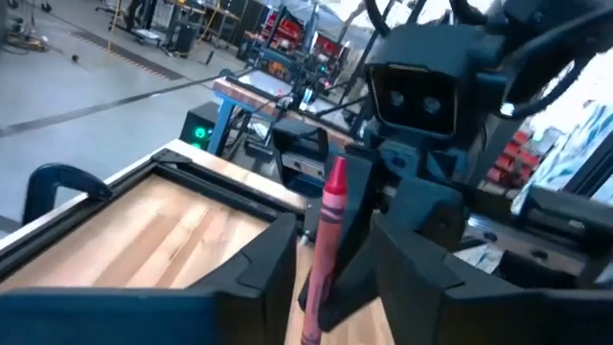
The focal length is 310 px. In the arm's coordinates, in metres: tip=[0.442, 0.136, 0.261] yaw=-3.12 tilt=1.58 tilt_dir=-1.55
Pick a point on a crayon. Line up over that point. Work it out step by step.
Crayon: pixel (330, 217)
Going straight down, the gripper lands at: (336, 230)
Gap right in the picture ≈ -0.003 m
Gap up in the picture ≈ 0.003 m
Picture right, in the arm's axes = (cos(yaw), sin(yaw)) = (cos(-3.12), sin(-3.12)) = (-1.000, -0.022)
Picture up, in the arm's axes = (-sin(yaw), cos(yaw)) = (0.022, -1.000)
Move = gap right · picture right + gap up · picture up = -0.003 · (-1.000, -0.022) + 0.003 · (0.022, -1.000) = (0.003, -0.003) m
New position = tip + move = (0.442, 0.136) + (0.003, -0.003) = (0.445, 0.133) m
Length of the move = √(0.003² + (-0.003)²) = 0.004 m
Lined up to begin with (within 0.02 m)? 0.004 < 0.02, so yes
